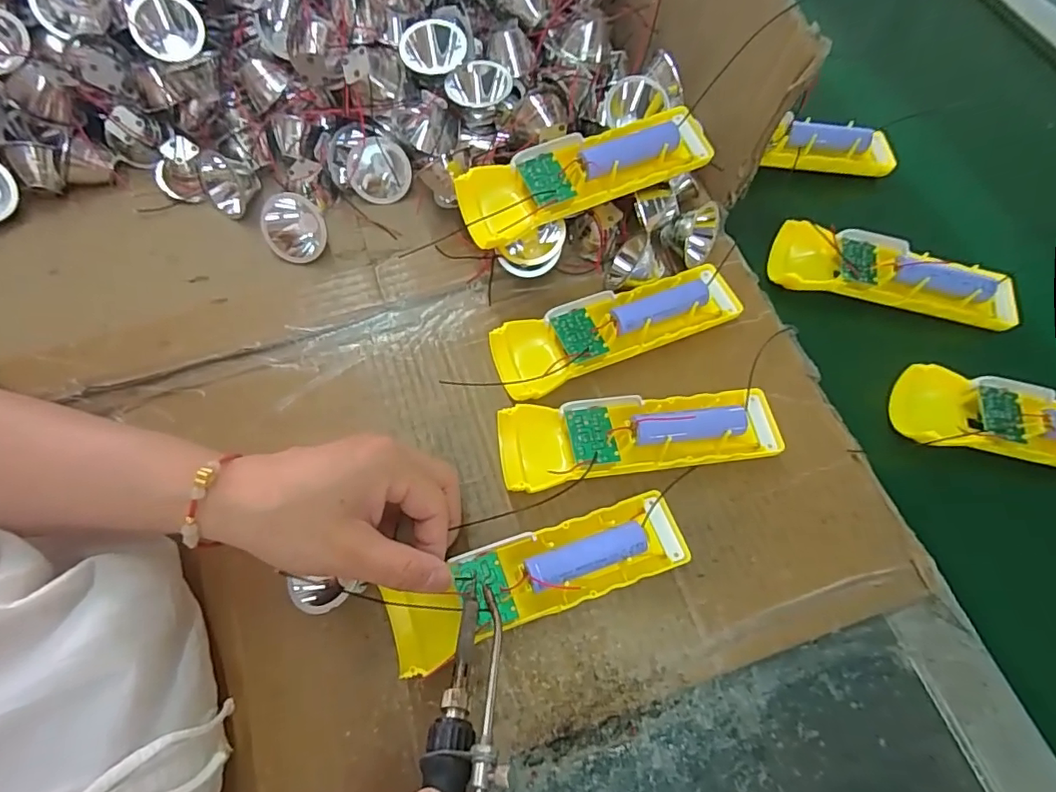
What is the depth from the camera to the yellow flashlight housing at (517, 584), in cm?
28.1
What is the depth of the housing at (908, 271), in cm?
36.3
